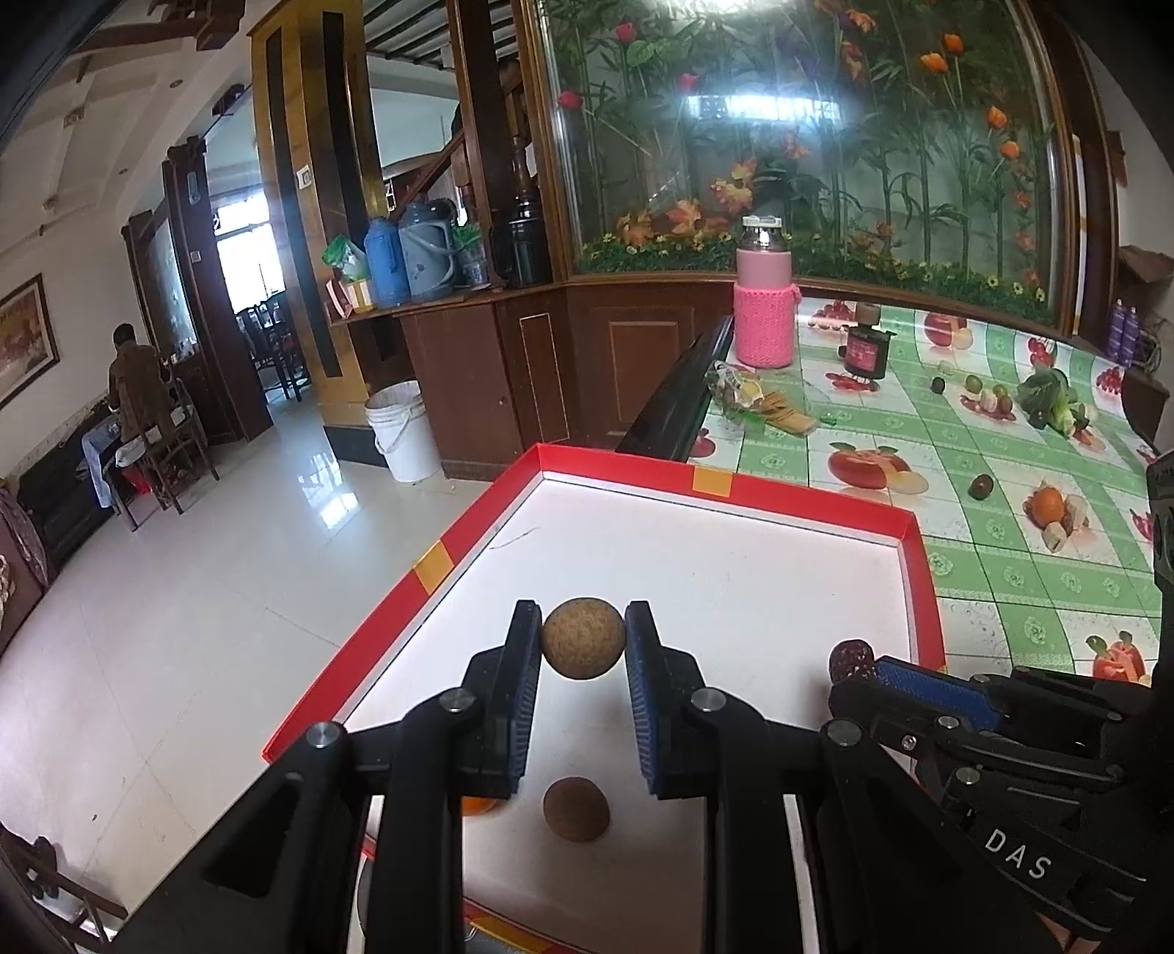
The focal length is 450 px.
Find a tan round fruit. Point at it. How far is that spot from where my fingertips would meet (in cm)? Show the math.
Where the fingertips would meet: pixel (582, 614), depth ≈ 13.1 cm
Tan round fruit: pixel (585, 630), depth ≈ 10.7 cm
Ahead = object depth - fingertip depth = 10.7 - 13.1 = -2.4 cm
Right of the fingertips ≈ 0.1 cm
Down from the fingertips ≈ -0.2 cm
Total distance = sqrt(ahead^2 + right^2 + down^2) = sqrt((-2.4)^2 + 0.1^2 + (-0.2)^2) = 2.4 cm
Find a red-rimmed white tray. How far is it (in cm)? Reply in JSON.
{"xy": [756, 574], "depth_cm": 23.4}
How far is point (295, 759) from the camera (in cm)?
5.5
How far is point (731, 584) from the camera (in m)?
0.231
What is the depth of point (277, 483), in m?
2.056
